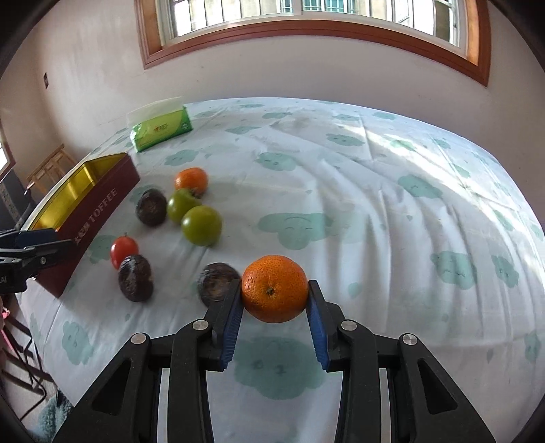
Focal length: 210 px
Q: At which pixel can you see a tangerine, and how far away, in cm?
A: column 274, row 288, 10.1 cm
